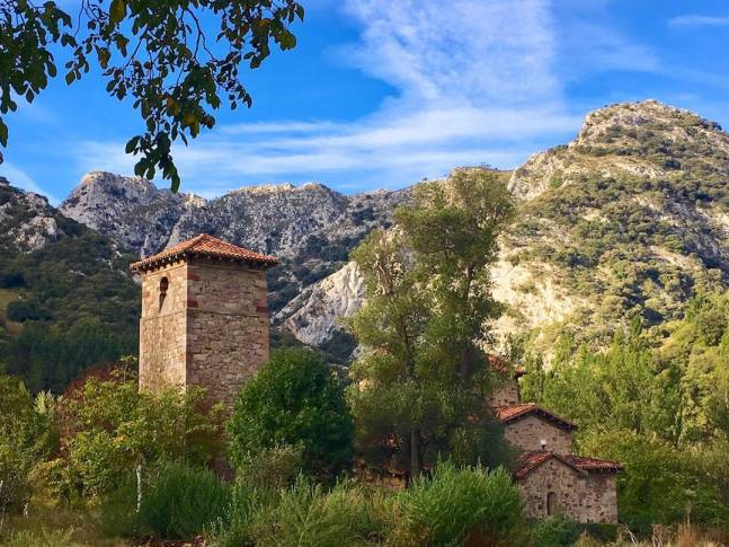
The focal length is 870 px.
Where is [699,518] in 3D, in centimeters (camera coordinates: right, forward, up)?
(1408, 3692, -1029)

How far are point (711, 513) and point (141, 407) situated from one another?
2479 centimetres

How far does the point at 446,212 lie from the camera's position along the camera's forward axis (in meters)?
32.4

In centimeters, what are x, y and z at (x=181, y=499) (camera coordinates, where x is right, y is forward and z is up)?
(-360, 1718, -444)

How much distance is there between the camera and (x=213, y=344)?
31262mm

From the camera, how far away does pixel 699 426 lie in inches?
2320

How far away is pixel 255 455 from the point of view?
90.2 feet

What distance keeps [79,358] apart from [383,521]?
56970 mm

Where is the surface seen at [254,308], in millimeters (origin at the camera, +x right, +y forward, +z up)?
(-4090, 32337, -1294)

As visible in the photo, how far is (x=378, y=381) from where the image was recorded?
3316 cm

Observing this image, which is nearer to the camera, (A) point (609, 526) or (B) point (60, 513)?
(B) point (60, 513)

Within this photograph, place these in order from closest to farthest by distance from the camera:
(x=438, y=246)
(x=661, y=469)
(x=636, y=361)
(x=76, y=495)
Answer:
1. (x=76, y=495)
2. (x=438, y=246)
3. (x=661, y=469)
4. (x=636, y=361)

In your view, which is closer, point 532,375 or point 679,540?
point 679,540

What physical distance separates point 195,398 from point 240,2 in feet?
72.0

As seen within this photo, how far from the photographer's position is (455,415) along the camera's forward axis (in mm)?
30861

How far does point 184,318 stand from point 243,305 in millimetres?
2407

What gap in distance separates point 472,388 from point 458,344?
66.0 inches

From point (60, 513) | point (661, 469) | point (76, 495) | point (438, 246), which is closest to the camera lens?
point (60, 513)

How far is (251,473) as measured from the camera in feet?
79.8

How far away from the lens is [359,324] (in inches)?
1303

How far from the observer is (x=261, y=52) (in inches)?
354

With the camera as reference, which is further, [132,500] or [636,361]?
[636,361]

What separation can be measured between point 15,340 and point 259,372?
4849cm
